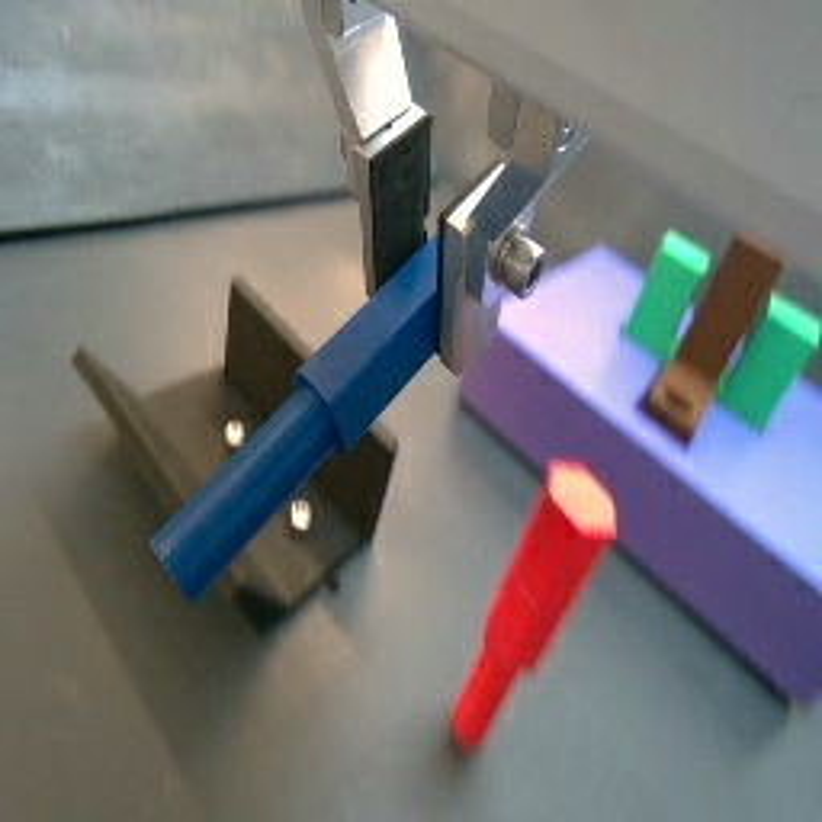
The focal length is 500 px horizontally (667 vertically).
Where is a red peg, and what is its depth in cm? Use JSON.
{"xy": [573, 524], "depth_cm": 14.1}
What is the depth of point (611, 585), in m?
0.281
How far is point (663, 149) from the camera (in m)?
0.063
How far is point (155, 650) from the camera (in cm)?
18.8
